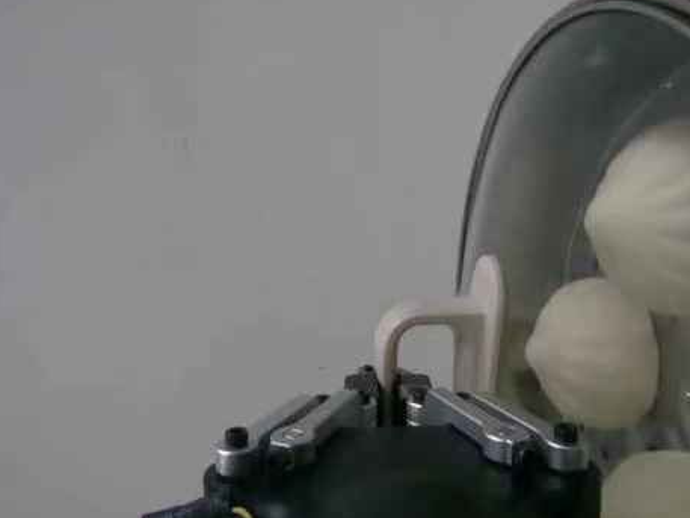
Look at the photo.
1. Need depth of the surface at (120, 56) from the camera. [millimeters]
It's 493 mm away.
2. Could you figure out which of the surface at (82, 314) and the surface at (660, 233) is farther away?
It would be the surface at (82, 314).
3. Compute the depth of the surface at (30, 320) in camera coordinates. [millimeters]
Its depth is about 517 mm.
